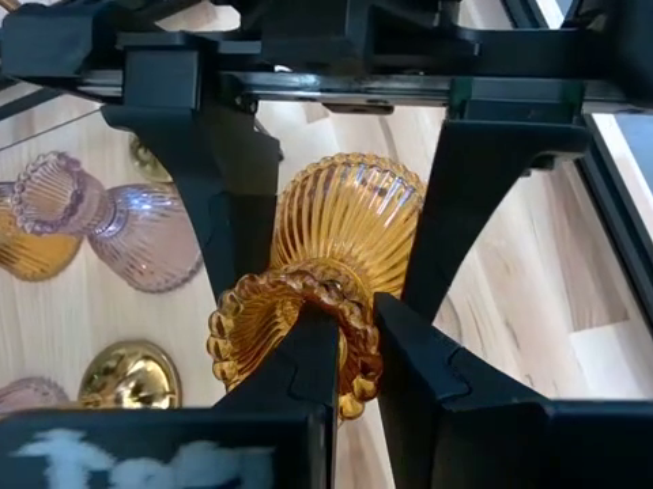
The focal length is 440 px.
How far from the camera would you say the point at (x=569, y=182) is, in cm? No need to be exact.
Roughly 37cm from the viewpoint.
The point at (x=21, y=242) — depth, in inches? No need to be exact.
Somewhere near 11in.
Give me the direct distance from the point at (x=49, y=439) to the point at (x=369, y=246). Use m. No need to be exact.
My estimate is 0.09m.
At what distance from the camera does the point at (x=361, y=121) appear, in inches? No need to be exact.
Maybe 17in.
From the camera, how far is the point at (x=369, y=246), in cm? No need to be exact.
It's about 12cm away.
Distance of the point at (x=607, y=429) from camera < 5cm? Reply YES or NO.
YES
